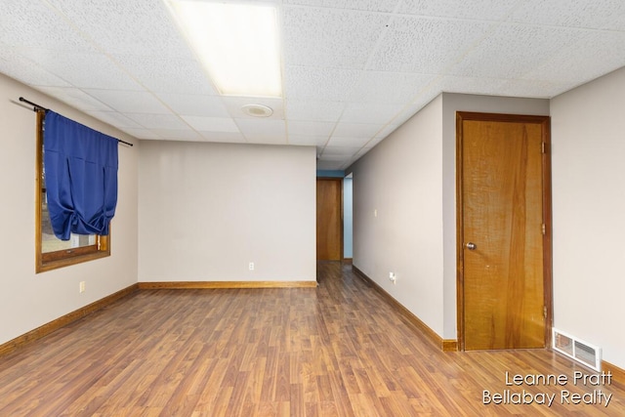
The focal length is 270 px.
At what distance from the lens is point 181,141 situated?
423 centimetres

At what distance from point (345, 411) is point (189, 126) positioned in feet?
11.2

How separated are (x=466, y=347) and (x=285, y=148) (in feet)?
11.4

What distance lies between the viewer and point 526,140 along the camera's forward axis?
2449 millimetres

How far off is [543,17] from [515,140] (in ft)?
3.91

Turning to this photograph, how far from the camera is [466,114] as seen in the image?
7.91 ft

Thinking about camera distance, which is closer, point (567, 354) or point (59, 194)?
point (567, 354)

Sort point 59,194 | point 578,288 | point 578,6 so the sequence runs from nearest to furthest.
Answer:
1. point 578,6
2. point 578,288
3. point 59,194

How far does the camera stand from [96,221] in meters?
3.21

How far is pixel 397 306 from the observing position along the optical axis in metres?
3.28

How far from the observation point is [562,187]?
236 centimetres

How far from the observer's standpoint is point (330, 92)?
94.4 inches

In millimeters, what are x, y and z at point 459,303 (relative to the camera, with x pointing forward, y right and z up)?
(2379, 1289, -831)

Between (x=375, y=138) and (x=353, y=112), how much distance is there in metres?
1.08

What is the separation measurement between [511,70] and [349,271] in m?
4.35

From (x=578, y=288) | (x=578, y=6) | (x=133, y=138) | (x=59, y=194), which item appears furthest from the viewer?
(x=133, y=138)

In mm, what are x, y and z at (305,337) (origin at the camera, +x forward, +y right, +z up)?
(2588, -70, -1230)

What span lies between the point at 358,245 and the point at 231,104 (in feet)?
11.9

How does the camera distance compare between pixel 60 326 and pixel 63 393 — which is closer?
pixel 63 393

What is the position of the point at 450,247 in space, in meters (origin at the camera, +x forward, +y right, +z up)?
(2.40, 1.22, -0.35)

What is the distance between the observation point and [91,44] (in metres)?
1.76

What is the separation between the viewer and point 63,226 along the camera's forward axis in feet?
9.09

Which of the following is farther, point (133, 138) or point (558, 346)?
point (133, 138)
